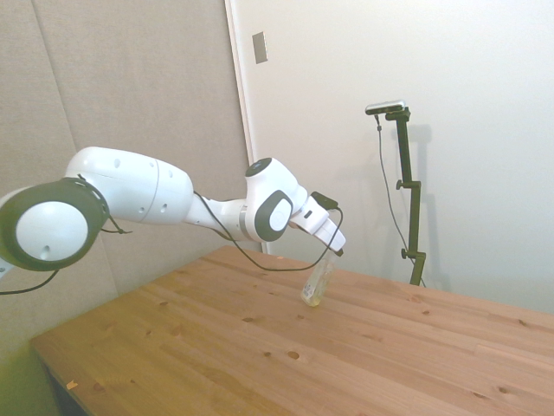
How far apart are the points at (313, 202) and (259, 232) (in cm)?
15.9
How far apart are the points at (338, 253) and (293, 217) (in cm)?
19.4
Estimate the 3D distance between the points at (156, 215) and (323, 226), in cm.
36.5
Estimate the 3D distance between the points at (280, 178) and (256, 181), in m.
0.051
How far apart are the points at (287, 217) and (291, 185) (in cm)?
7.5
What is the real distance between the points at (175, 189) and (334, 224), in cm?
36.3
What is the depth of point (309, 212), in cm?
76.6
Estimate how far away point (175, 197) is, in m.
0.548
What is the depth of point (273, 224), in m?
0.692
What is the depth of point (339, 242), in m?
0.771
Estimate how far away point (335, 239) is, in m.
0.765
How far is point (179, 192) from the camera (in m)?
0.554
